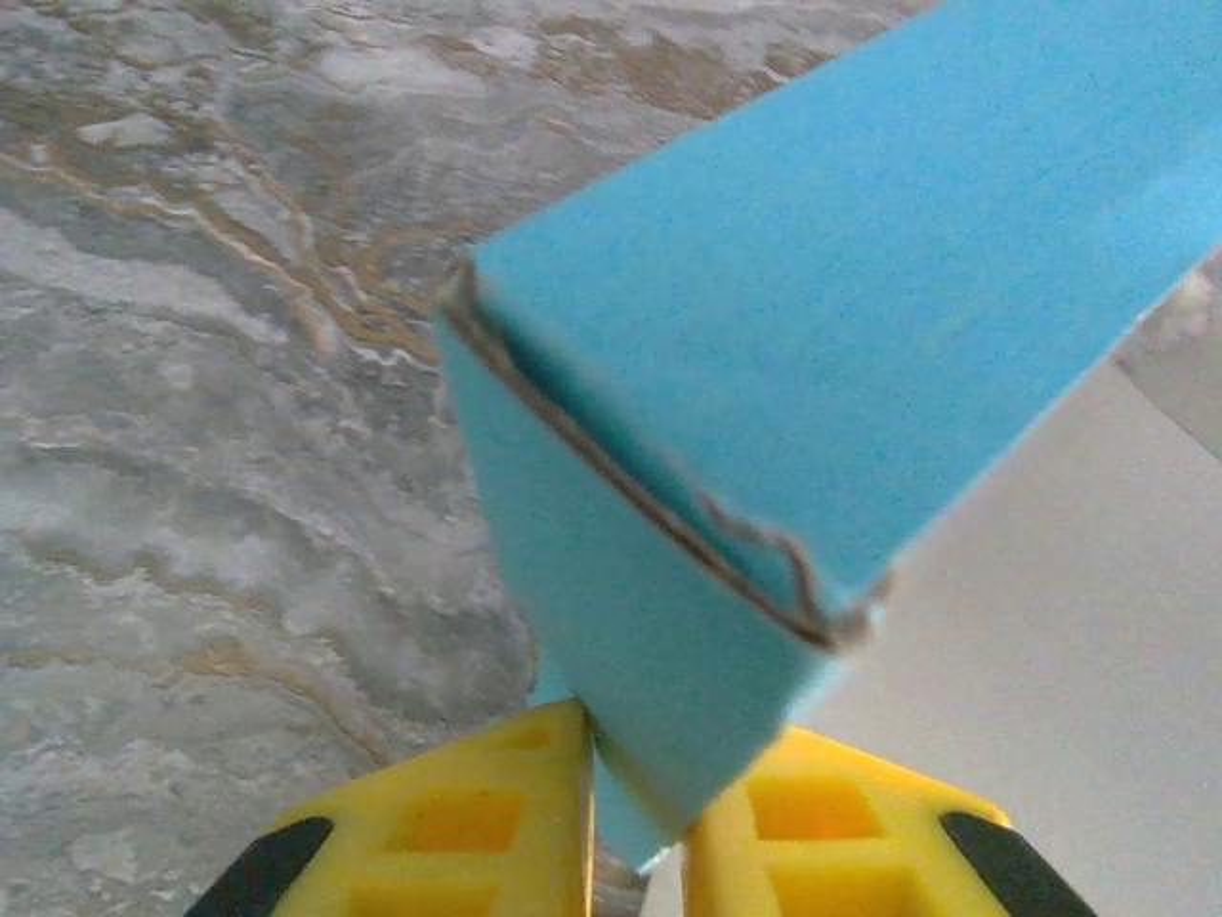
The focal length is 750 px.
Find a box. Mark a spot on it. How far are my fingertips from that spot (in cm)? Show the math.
Where the fingertips would meet: at (630, 741), depth ≈ 9.3 cm
Box: at (724, 480), depth ≈ 4.6 cm
Forward = object depth − fingertip depth = 4.6 − 9.3 = -4.7 cm
Right of the fingertips ≈ 0.5 cm
Down from the fingertips ≈ -3.4 cm
Total distance = √(forward² + right² + down²) = √((-4.7)² + 0.5² + (-3.4)²) = 5.8 cm
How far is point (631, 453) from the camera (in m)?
0.048
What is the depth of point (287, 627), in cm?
14.1
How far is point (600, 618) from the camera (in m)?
0.067
